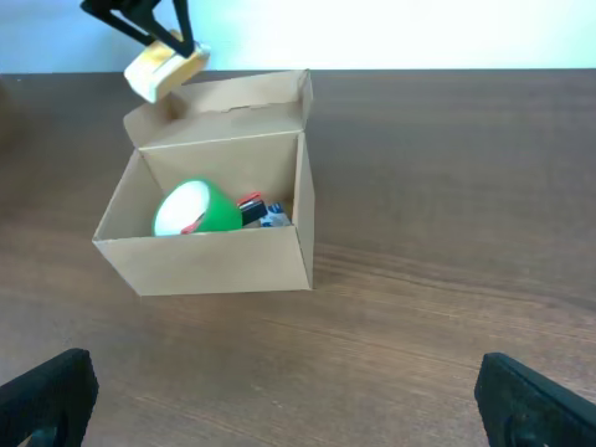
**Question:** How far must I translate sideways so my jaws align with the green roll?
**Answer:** 9.7cm left

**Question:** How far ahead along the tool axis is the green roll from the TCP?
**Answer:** 31.7cm

